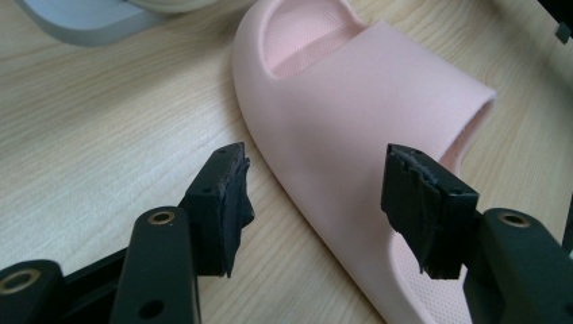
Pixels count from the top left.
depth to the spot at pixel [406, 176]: 87 millimeters
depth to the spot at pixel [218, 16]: 194 millimeters
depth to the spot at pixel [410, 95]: 130 millimeters
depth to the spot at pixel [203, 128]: 163 millimeters
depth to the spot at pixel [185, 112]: 162 millimeters
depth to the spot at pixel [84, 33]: 147 millimeters
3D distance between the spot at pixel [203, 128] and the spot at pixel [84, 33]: 75 millimeters
